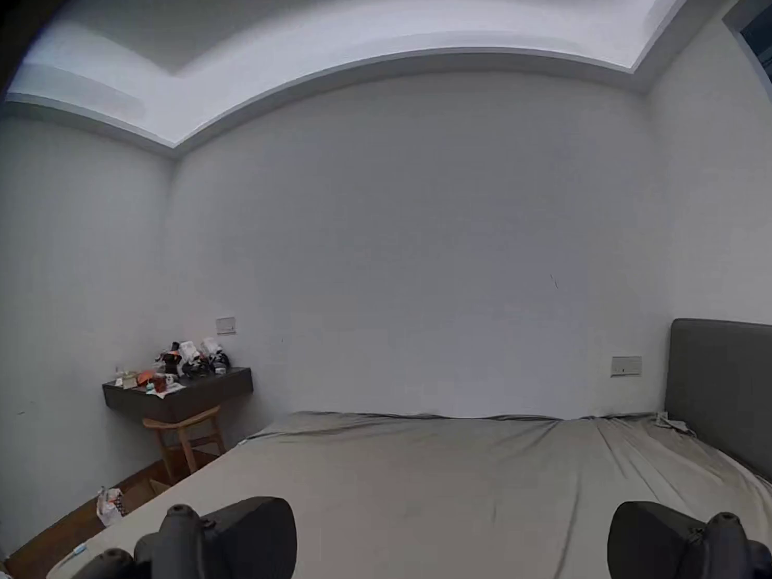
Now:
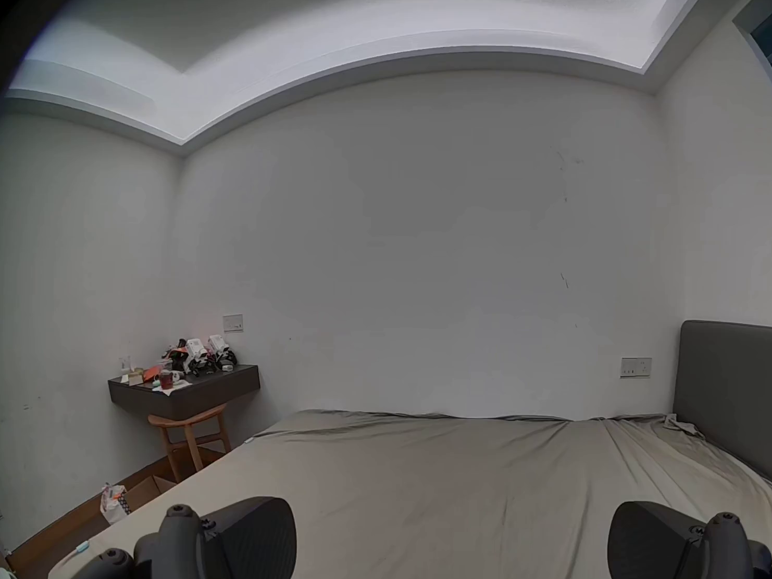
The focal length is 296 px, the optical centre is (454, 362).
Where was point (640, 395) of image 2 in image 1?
[631, 394]
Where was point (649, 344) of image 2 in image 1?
[639, 343]
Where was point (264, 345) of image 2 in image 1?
[257, 347]
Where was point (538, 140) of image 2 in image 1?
[528, 142]
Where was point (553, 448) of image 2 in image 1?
[544, 447]
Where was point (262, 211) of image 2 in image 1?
[255, 214]
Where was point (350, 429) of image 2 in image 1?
[343, 430]
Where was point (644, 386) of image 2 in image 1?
[635, 385]
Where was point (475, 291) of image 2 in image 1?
[466, 292]
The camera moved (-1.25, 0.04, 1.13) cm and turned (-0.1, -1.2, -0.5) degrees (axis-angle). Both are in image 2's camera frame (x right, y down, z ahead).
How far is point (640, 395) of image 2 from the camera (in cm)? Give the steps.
Match in image 1: (631, 394)
Lens distortion: too large to triangulate
Depth by eye: about 130.5 cm
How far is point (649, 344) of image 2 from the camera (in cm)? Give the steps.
Match in image 1: (639, 343)
Lens distortion: too large to triangulate
Depth by eye: about 125.7 cm
